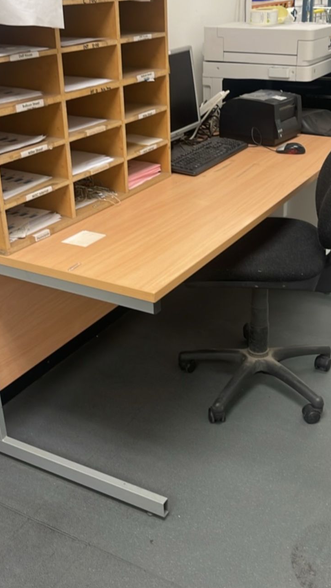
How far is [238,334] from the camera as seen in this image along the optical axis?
2.68 metres

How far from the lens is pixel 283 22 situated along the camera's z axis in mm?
2893

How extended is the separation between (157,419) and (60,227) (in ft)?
2.56

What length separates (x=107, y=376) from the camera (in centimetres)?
243

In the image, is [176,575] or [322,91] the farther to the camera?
[322,91]

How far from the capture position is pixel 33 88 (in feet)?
5.60

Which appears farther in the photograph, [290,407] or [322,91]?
[322,91]

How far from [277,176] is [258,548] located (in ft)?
3.96

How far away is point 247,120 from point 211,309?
33.5 inches

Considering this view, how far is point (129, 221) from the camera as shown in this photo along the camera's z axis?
1844mm

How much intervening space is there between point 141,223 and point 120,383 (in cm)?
77

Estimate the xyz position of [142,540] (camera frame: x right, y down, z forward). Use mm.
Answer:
(-62, 659, 1731)

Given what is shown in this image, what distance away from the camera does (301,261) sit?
2.00 m

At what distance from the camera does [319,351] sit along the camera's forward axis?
2399 mm

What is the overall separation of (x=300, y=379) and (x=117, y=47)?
1300 millimetres

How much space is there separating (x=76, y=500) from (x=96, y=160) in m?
1.00

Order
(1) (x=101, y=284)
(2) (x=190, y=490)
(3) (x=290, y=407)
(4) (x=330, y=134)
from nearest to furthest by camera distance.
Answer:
(1) (x=101, y=284)
(2) (x=190, y=490)
(3) (x=290, y=407)
(4) (x=330, y=134)

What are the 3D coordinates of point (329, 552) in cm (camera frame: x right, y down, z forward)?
(43, 68, 167)

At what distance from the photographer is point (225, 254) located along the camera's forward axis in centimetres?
207

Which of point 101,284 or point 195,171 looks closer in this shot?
point 101,284

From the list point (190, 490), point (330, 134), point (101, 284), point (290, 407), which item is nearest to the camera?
point (101, 284)

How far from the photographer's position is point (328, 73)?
114 inches

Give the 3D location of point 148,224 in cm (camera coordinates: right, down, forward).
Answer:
(-5, -20, 181)
